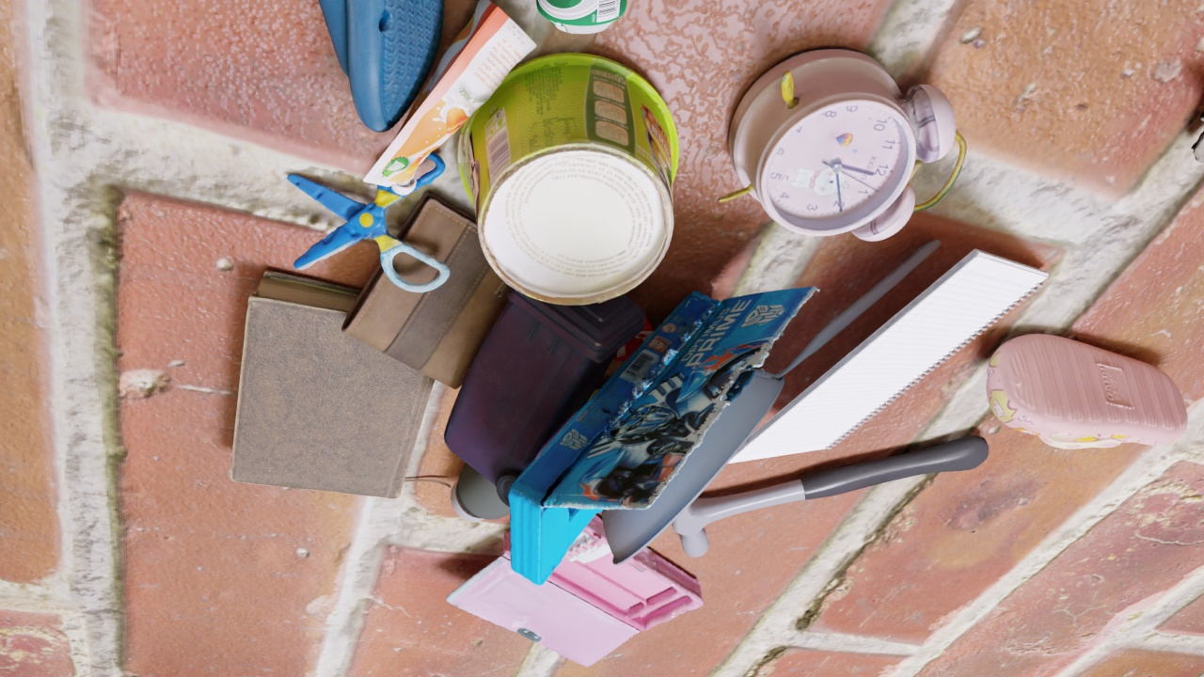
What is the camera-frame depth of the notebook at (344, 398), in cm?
70.4
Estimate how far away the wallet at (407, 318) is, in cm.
62.0
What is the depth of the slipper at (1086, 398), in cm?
75.7
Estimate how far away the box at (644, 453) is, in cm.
59.4
